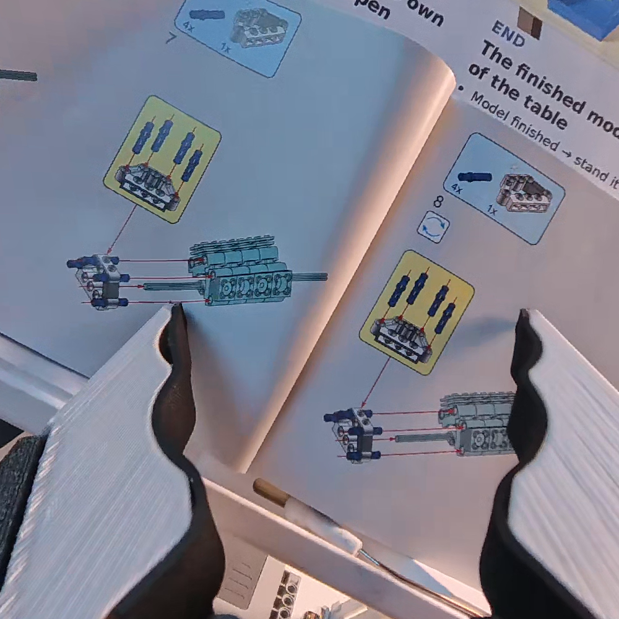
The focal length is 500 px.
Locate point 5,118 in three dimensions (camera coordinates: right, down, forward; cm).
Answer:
(-8.3, -5.1, 15.2)

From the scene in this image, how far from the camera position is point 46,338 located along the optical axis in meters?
0.148

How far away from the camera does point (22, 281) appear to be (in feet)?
0.490

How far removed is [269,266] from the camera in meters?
0.141

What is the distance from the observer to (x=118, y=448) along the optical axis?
8.7 cm

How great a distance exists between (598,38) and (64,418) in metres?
0.177

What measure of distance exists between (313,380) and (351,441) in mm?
21

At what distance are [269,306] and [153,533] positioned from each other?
0.254 feet

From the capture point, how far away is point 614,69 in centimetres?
15.2

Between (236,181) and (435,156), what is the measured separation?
2.24 inches

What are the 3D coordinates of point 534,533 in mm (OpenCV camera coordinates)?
(32, 32, 66)

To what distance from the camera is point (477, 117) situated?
0.146m

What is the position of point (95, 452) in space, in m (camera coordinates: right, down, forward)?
(-0.036, 0.025, 0.086)

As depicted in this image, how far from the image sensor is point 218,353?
14.1 centimetres

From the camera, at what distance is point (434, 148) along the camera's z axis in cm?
14.6

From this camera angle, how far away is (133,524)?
72 mm
